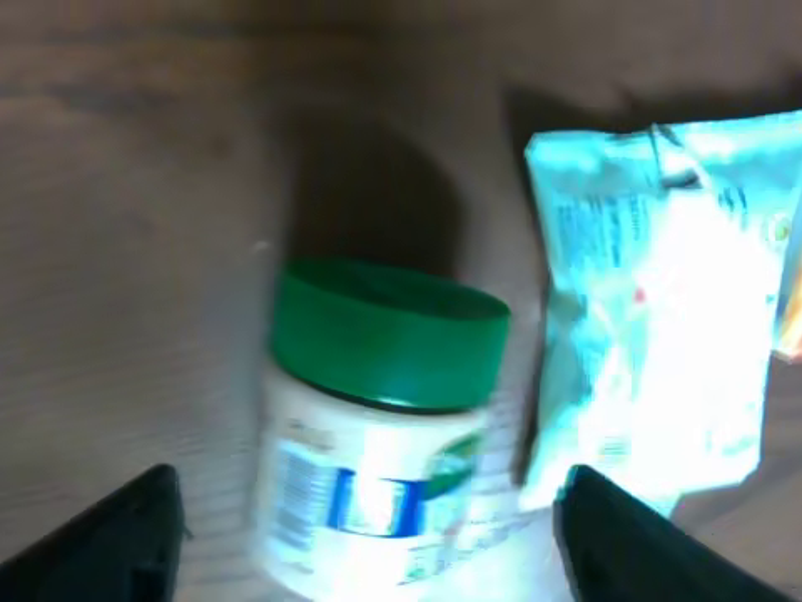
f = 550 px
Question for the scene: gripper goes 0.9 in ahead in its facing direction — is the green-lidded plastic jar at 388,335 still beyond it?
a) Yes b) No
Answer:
a
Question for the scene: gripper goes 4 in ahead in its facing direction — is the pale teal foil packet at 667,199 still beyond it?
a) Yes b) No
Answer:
b
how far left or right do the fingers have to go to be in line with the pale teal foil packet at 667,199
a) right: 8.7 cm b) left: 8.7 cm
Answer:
a
